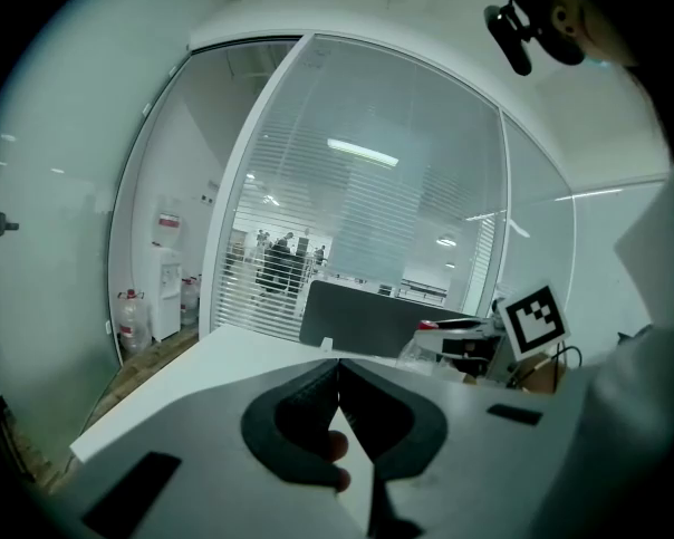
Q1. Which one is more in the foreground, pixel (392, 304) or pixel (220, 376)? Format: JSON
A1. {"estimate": "pixel (220, 376)"}

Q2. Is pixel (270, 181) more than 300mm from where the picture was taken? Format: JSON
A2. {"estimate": true}

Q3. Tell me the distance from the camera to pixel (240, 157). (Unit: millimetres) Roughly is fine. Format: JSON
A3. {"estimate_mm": 522}

